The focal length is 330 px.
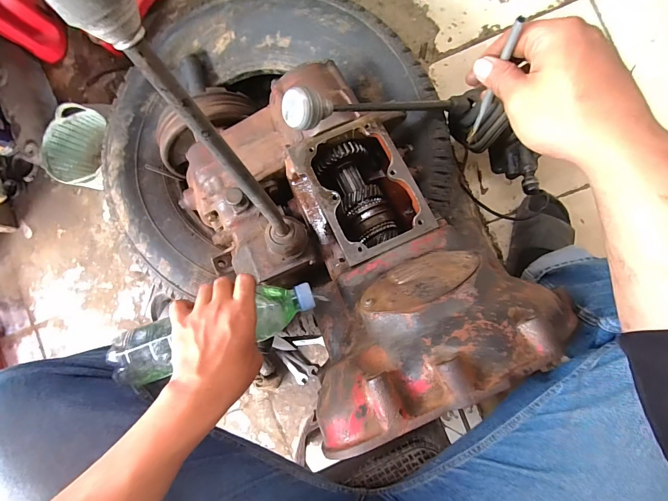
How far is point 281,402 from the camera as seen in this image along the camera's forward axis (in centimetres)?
80.0

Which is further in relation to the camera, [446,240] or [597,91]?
[446,240]

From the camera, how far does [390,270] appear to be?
45.0 cm

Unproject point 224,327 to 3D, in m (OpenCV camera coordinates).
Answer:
(-0.113, 0.080, 0.340)

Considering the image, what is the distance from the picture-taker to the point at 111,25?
168 millimetres

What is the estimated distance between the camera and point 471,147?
0.639 meters

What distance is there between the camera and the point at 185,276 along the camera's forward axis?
0.648m

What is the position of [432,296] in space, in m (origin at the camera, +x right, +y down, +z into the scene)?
(0.114, 0.053, 0.380)

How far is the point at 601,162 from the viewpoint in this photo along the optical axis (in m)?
0.218

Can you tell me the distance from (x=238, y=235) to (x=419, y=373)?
1.162 feet

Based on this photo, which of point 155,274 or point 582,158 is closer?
point 582,158

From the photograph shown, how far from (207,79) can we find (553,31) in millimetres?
646

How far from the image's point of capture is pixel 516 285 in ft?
1.312

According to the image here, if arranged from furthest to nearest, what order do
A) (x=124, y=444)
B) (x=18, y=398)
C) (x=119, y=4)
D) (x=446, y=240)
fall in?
(x=446, y=240) > (x=18, y=398) > (x=124, y=444) > (x=119, y=4)

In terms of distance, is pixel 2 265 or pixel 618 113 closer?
pixel 618 113

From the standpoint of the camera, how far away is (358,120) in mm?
500

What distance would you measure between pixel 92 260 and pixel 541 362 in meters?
1.015

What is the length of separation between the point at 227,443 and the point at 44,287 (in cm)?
83.0

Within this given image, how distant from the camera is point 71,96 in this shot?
86.0 centimetres

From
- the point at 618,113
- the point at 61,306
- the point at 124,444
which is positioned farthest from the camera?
the point at 61,306

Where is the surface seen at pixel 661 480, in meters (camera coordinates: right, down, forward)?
(0.235, 0.165, 0.236)

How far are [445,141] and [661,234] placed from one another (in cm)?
42.6

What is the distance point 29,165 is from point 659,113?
1500 mm
